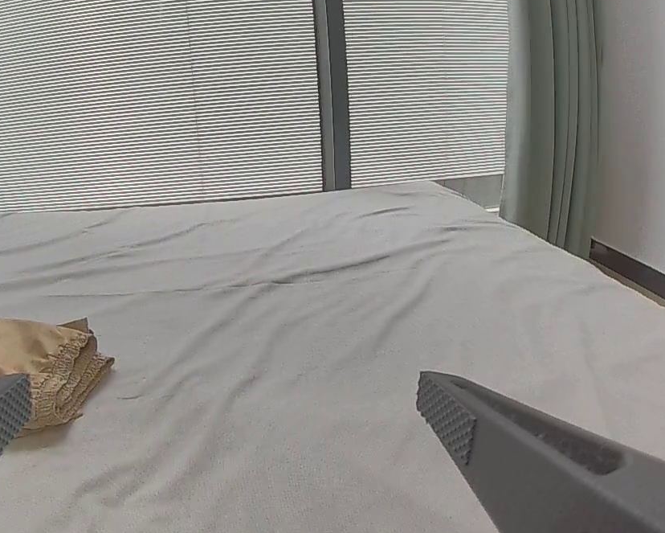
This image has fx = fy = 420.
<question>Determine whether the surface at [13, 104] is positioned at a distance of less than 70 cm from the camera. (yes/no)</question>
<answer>No</answer>
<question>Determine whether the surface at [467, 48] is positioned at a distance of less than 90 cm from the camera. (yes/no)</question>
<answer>No</answer>
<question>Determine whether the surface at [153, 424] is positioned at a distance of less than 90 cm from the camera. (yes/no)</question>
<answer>Yes</answer>
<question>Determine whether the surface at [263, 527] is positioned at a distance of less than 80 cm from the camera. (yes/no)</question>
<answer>Yes</answer>
